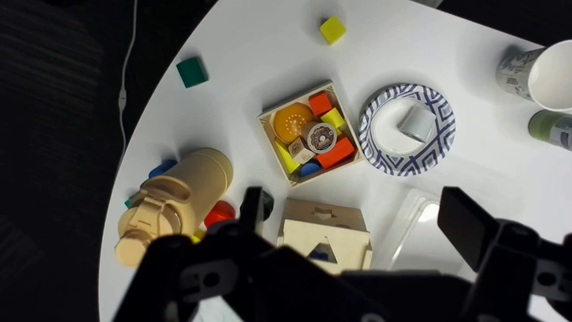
Question: Range to the surface at [525, 151]? (in centimetres) Answer in JSON.
Answer: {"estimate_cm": 55.3}

Question: Range to the surface at [172, 13]? (in centimetres) Answer in JSON.
Answer: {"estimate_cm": 122.0}

Question: Range to the surface at [44, 99]? (in centimetres) Answer in JSON.
Answer: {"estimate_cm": 135.6}

